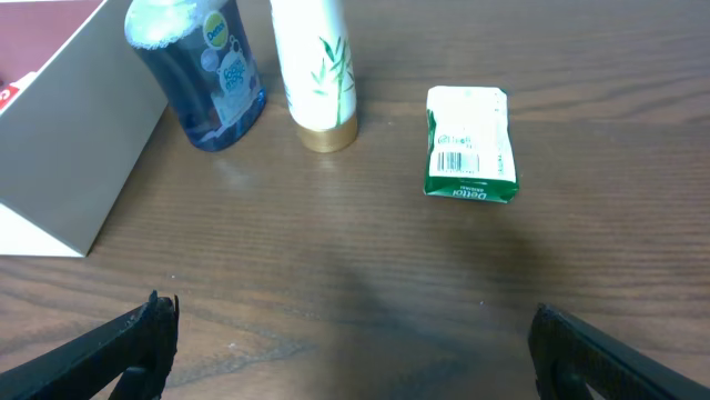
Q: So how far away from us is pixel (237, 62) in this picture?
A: Maybe 25.9 cm.
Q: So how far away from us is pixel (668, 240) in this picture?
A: Maybe 21.4 cm.
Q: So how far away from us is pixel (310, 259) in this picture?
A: Maybe 22.3 cm.
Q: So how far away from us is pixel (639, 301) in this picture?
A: Maybe 19.4 cm.
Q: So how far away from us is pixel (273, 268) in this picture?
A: Maybe 22.1 cm.
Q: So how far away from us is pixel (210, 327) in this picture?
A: Maybe 20.3 cm.
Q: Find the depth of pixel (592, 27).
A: 34.5 cm.
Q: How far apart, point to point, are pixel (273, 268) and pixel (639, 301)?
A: Approximately 20.7 cm.
